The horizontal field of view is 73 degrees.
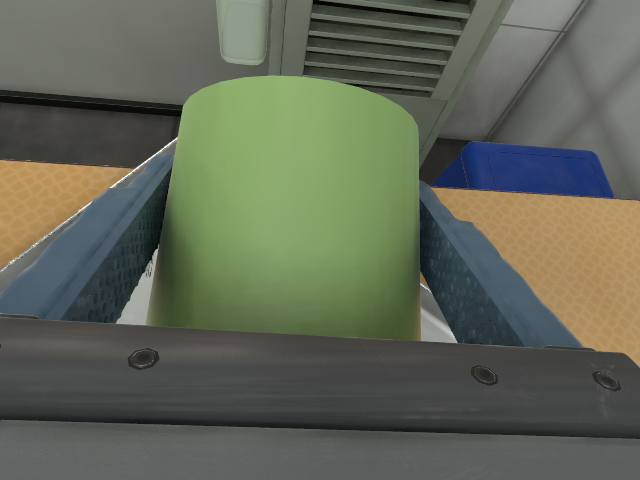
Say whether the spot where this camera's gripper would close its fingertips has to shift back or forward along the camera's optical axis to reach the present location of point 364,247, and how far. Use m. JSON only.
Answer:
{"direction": "back", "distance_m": 0.071}

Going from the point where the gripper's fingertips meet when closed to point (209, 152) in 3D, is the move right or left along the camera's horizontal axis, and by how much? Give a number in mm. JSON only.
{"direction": "left", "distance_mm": 24}

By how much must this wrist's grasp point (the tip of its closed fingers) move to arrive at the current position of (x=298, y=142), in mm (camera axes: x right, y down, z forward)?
(6, -7, -72)

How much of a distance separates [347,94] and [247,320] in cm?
7.9

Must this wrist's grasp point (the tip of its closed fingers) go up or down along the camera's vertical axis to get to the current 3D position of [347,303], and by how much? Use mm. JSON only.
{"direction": "down", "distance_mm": 43}

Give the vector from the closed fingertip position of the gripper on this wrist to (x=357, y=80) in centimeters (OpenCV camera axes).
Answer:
(8.1, -26.9, 58.2)

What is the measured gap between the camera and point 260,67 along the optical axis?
44.77 inches

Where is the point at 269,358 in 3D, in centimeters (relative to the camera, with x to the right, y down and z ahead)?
(-0.9, 2.0, 7.3)

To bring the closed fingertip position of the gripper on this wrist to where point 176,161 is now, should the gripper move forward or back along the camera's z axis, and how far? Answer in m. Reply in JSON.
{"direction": "back", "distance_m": 0.048}

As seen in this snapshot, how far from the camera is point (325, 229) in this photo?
5.16 inches

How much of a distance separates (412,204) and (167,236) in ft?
0.29

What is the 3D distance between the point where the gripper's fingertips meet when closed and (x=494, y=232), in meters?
0.20

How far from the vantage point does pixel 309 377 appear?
71mm

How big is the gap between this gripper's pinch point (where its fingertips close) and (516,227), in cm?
21.4

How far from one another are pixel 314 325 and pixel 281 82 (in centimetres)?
7.7

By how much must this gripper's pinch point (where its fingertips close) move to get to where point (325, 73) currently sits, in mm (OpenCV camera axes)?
(22, -280, 578)

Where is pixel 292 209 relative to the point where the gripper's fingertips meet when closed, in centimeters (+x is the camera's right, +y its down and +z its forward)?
(0.4, 1.4, -7.6)

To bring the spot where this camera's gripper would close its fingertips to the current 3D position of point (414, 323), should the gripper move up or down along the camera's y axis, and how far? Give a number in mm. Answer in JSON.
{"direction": "down", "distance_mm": 53}

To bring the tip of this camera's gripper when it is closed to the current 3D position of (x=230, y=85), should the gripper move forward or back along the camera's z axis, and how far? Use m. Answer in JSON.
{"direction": "back", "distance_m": 0.063}

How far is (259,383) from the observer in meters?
0.07
